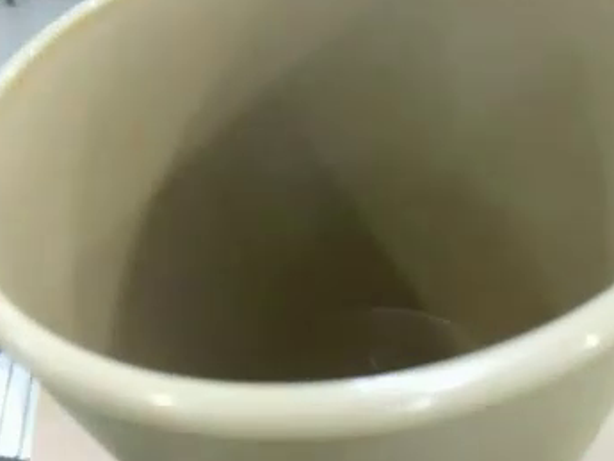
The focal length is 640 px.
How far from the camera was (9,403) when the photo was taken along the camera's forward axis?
26.28 inches

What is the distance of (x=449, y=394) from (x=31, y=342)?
1.37 inches

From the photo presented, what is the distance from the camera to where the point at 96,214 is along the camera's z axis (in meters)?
0.10

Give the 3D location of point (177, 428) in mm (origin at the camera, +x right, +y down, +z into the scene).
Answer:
(-10, 15, 47)

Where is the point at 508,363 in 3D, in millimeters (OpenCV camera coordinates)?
(15, 10, 45)

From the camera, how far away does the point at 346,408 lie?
0.04 meters

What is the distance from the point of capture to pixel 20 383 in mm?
689

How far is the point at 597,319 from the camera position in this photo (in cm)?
4.6

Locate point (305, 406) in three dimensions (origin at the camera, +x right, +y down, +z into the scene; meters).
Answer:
(0.000, 0.013, 0.046)

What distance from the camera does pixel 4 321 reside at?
54 millimetres

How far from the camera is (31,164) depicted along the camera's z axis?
85 mm

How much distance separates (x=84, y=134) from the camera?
0.311 feet

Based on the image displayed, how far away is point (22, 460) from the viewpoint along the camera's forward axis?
1.955ft
